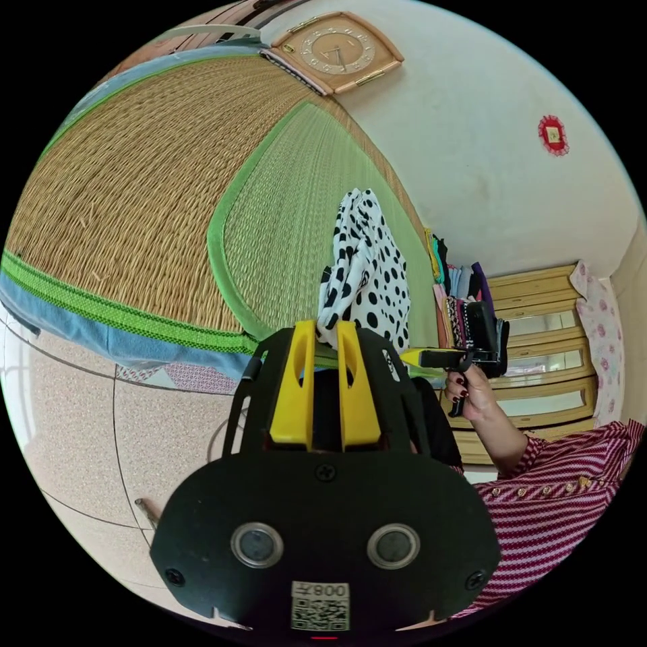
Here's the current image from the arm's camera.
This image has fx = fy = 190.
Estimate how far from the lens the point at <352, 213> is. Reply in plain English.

0.375 m from the camera.

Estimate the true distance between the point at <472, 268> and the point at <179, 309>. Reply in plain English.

About 2.299 m, straight-line.

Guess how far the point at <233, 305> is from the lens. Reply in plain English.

The point at <233, 305> sits about 0.175 m away.

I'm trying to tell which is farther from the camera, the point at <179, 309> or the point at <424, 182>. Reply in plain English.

the point at <424, 182>

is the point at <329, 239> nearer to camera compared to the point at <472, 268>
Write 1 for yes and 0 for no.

1

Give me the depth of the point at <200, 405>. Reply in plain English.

Its depth is about 0.679 m.

